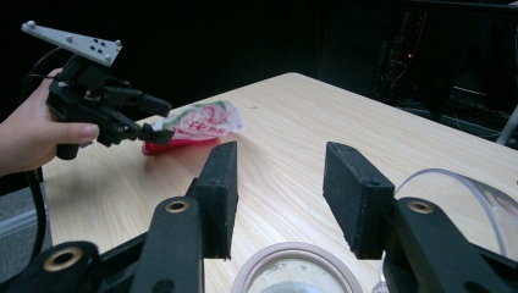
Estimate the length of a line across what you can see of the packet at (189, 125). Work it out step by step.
True span ≈ 5.4 cm
Opposite edges: (185, 107), (193, 142)
Apparent span = √((193 − 185)² + (142 − 107)²) = 36 px
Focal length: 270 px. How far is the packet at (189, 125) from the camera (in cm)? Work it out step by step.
Depth = focal length × true span ÷ apparent span = 270 × 5.4 ÷ 36 = 40.5 cm
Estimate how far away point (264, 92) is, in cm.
63.4
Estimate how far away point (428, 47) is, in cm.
168.5
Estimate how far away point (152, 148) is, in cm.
42.2
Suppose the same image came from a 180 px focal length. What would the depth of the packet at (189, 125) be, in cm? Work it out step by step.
Depth = focal length × true span ÷ apparent span = 180 × 5.4 ÷ 36 = 27.0 cm
